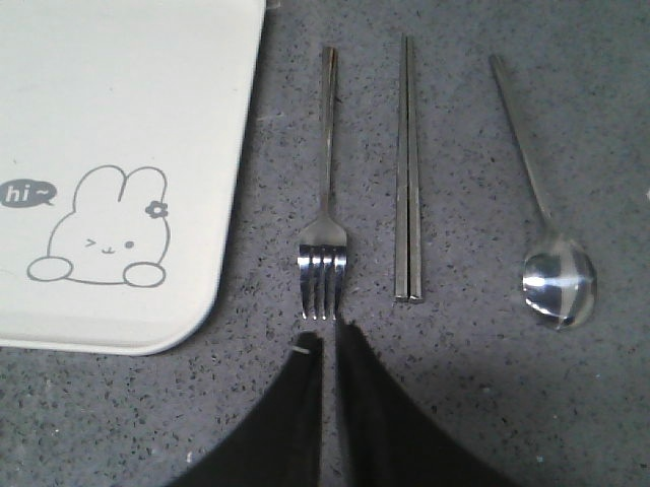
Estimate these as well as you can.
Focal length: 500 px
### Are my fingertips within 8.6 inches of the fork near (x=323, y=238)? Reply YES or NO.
YES

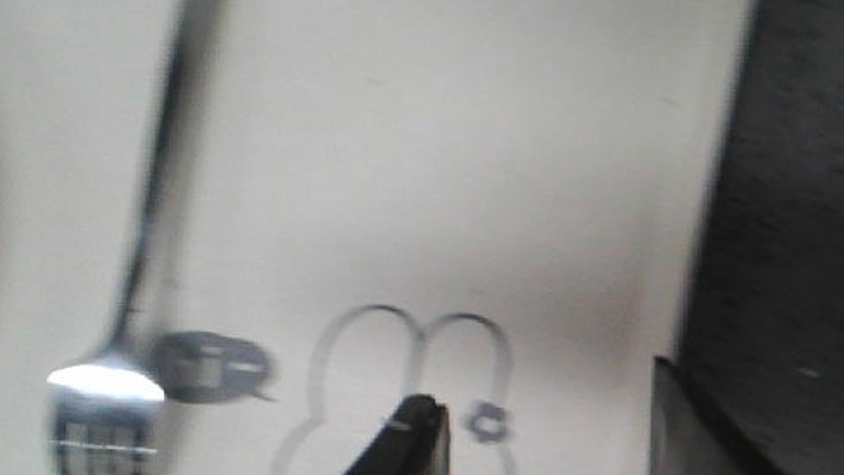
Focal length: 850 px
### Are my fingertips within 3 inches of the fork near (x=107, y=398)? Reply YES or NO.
NO

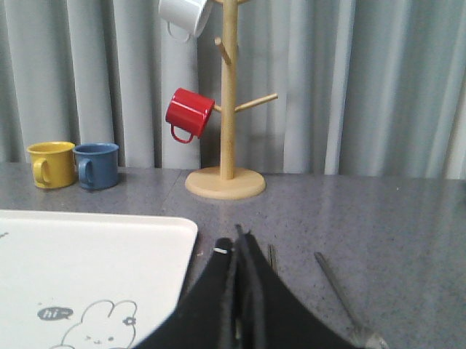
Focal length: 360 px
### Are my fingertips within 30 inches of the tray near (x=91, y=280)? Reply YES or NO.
YES

